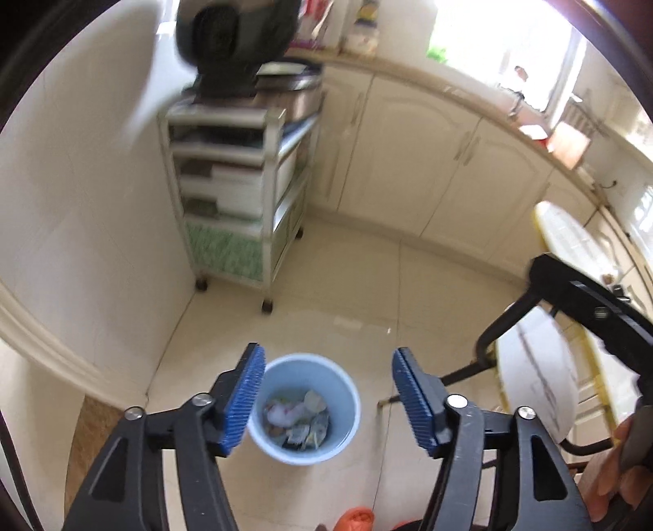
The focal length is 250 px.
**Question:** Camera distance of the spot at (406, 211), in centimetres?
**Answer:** about 111.3 cm

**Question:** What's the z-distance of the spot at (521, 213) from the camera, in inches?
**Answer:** about 37.4 in

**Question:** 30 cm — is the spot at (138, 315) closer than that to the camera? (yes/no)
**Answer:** no

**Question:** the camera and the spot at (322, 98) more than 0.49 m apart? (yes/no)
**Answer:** yes

